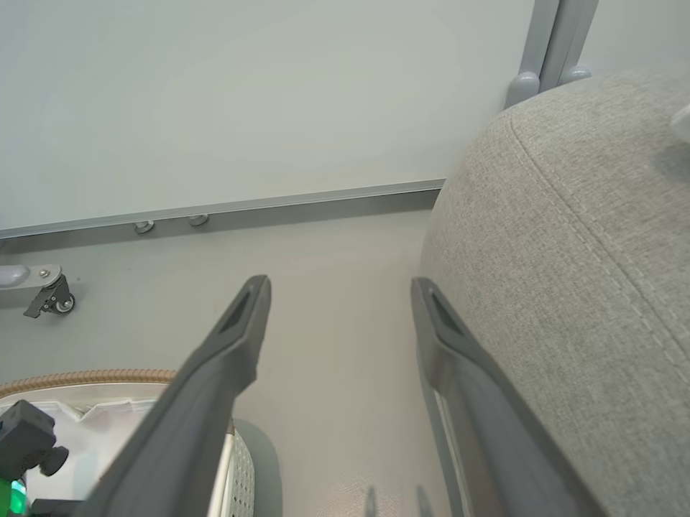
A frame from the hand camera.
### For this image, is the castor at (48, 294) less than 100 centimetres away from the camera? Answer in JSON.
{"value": true}

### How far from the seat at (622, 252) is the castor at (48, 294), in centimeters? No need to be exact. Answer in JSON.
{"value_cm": 70}

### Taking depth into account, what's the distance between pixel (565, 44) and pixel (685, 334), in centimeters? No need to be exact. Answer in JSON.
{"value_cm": 47}

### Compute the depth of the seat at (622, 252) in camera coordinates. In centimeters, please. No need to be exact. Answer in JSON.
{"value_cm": 14}

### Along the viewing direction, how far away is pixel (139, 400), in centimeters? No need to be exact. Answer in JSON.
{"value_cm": 34}

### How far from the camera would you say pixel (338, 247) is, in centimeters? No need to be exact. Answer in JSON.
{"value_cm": 60}

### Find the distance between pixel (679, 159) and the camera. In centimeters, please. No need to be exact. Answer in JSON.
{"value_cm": 15}

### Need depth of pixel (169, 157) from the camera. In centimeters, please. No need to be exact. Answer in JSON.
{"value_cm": 52}

